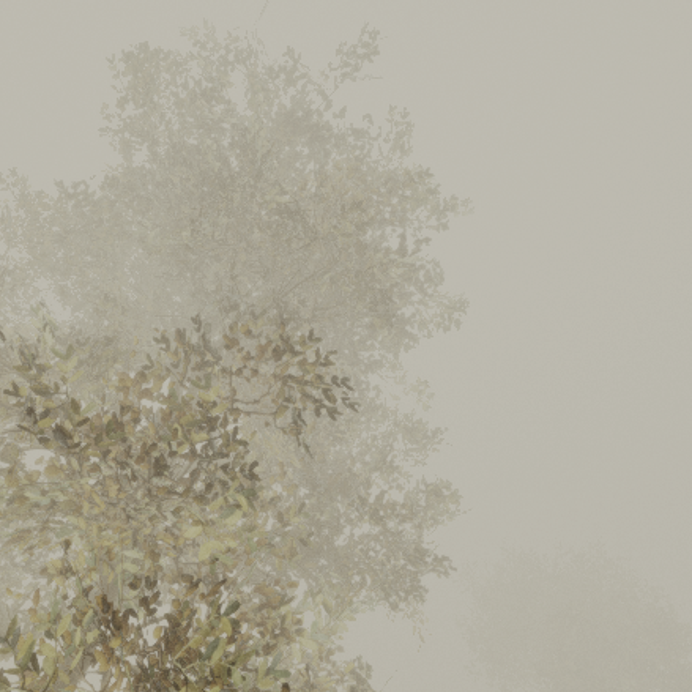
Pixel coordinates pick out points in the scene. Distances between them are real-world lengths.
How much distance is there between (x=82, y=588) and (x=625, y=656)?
30772mm

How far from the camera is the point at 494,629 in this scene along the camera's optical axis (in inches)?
1279

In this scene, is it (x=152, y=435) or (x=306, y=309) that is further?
(x=306, y=309)

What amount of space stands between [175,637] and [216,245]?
5.71 metres

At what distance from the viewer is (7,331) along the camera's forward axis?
27.8 feet

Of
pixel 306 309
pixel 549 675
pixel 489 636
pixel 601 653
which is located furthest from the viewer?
pixel 489 636

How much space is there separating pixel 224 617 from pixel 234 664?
0.30m

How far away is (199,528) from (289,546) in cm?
302

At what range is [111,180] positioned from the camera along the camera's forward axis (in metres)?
8.27

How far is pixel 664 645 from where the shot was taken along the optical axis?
86.8ft

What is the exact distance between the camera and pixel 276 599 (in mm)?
5288

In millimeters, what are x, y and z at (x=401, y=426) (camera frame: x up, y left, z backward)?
(-1733, -1138, -11431)

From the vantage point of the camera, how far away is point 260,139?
290 inches

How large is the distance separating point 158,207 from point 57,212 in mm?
2637

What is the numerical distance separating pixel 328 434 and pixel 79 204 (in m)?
6.46

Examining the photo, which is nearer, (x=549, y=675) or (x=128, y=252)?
(x=128, y=252)

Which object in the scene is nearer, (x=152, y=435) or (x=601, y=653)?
(x=152, y=435)

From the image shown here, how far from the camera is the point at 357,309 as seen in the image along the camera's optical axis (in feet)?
26.3

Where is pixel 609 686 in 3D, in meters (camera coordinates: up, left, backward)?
(-15.67, -11.98, -25.49)

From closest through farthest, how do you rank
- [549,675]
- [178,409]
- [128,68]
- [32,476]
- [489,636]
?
[178,409]
[32,476]
[128,68]
[549,675]
[489,636]

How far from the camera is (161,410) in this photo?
4.42m

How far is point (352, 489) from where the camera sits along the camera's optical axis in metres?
10.3
